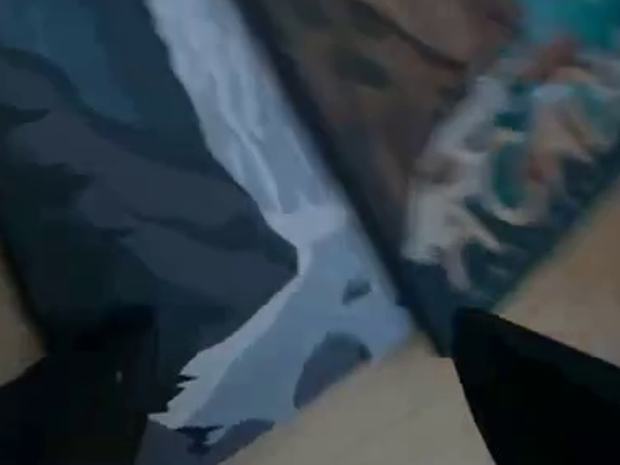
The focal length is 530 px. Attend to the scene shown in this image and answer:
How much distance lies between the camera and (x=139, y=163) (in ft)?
0.375

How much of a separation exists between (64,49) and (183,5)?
0.096 feet

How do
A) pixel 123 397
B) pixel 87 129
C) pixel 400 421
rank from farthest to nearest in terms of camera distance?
pixel 400 421
pixel 87 129
pixel 123 397

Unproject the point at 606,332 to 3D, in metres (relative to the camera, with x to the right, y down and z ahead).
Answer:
(0.116, 0.039, 0.219)

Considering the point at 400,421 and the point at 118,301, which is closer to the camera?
the point at 118,301

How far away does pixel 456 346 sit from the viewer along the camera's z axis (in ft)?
0.360

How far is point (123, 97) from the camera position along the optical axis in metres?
0.113

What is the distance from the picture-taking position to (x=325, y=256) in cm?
13.8

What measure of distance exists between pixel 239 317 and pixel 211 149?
0.040 metres

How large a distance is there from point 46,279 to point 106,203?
2.0 centimetres

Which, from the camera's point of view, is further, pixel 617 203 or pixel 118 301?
pixel 617 203

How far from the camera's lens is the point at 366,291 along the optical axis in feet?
0.475

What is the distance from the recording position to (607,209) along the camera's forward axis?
225mm

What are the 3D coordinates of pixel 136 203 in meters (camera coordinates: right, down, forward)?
(-0.038, -0.006, 0.113)

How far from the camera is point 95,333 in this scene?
86 millimetres

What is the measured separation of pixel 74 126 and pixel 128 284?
36 millimetres

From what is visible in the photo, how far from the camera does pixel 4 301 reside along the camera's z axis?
100mm

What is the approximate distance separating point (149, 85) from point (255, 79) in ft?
0.087

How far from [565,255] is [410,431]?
0.314 feet

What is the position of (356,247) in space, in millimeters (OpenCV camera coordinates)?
(12, 4, 143)

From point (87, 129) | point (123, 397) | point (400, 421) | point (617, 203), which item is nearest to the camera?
point (123, 397)

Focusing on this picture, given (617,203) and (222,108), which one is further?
(617,203)

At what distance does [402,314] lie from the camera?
151 millimetres
